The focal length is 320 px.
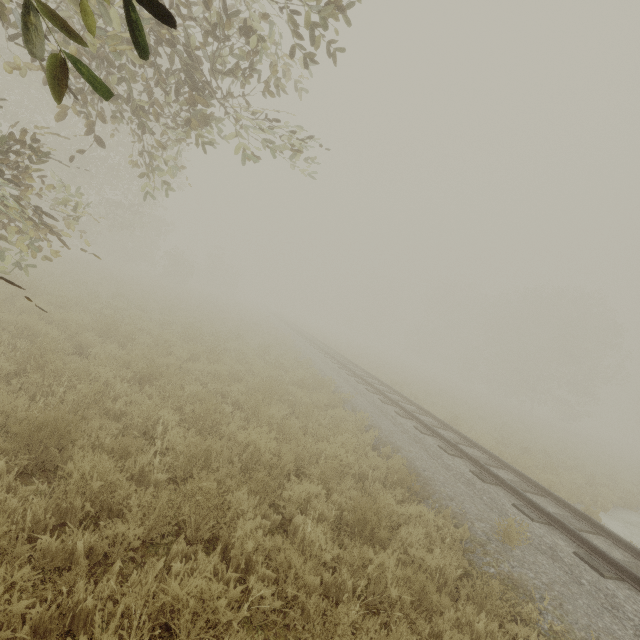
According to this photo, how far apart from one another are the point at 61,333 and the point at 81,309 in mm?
3301

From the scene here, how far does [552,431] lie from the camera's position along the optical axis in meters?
28.2

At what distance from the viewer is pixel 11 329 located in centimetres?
663

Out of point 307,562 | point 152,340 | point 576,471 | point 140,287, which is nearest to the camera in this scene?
point 307,562

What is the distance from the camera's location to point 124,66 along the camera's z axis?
462 centimetres

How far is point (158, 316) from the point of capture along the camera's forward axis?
43.1ft

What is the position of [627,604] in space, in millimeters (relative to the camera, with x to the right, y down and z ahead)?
(4335, 4011, 4512)

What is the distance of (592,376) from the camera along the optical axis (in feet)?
108

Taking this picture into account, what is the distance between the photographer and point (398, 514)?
547 cm

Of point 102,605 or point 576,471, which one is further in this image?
point 576,471

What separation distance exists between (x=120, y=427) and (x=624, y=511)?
1786cm

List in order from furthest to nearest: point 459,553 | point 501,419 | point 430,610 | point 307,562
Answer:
point 501,419, point 459,553, point 430,610, point 307,562

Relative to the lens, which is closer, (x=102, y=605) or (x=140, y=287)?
(x=102, y=605)

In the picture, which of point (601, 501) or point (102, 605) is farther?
point (601, 501)

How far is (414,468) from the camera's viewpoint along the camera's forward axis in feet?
23.8

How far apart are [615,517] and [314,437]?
485 inches

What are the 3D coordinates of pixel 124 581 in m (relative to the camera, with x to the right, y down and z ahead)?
(-1.82, 2.44, 2.98)

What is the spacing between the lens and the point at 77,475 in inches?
127

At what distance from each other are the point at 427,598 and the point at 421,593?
0.27 ft

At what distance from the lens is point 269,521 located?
4.38 m
